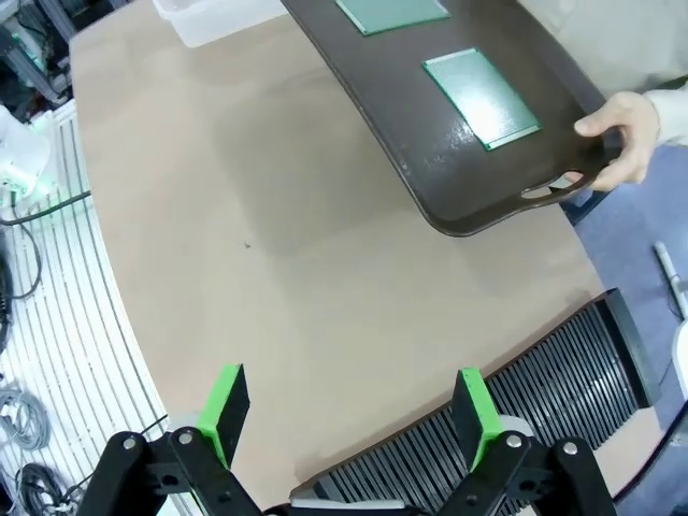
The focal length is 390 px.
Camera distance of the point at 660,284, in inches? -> 52.7 inches
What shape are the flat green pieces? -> They are rectangular.
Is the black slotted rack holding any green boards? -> No, the slotted rack looks empty.
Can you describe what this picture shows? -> A person's hand holds a dark tray carrying flat green boards over a tan work surface, with a black slotted rack and a black-and-green gripper in the foreground.
